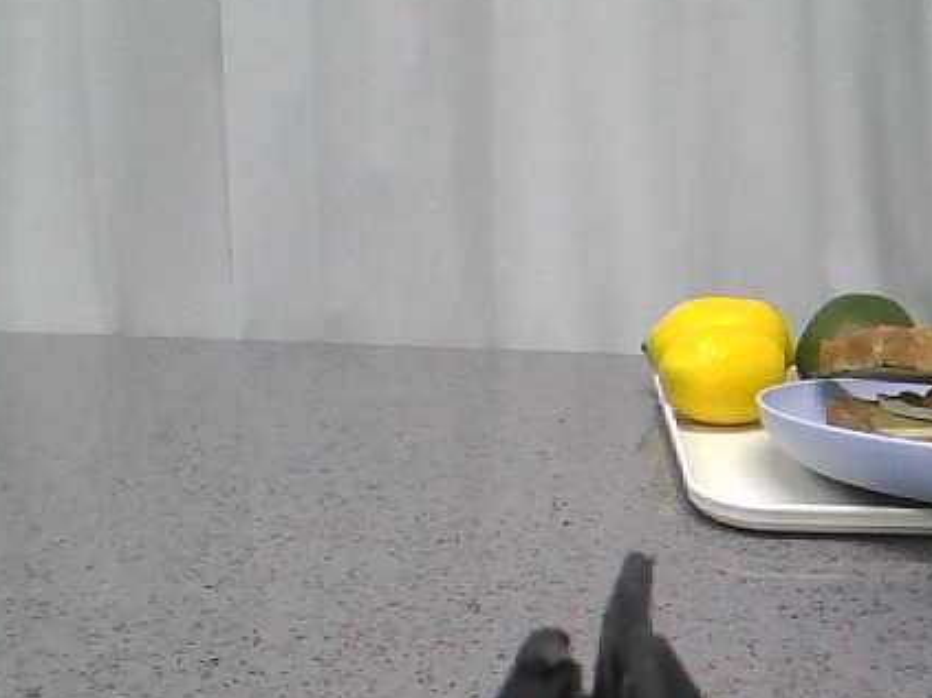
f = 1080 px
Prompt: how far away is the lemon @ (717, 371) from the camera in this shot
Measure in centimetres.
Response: 57.9 cm

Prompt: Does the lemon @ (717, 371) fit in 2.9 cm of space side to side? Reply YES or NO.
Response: NO

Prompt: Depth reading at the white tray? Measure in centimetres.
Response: 51.8 cm

